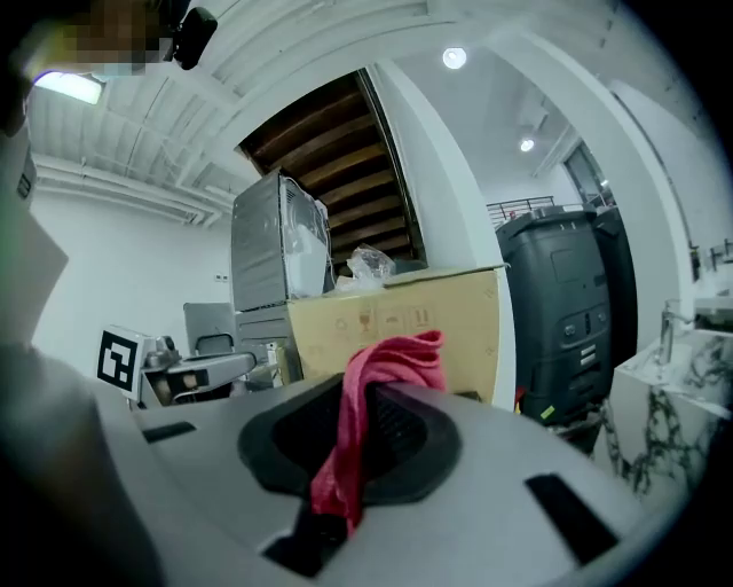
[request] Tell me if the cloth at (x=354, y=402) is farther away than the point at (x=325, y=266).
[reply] no
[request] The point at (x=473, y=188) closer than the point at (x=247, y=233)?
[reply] yes
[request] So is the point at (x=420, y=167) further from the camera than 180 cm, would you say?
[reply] no
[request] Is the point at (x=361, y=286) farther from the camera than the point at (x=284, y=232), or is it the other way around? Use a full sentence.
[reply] From the camera's viewpoint, the farther of the point at (x=361, y=286) and the point at (x=284, y=232) is the point at (x=284, y=232).
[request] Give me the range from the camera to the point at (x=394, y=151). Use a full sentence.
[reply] In camera coordinates, the point at (x=394, y=151) has a depth of 135.7 cm.
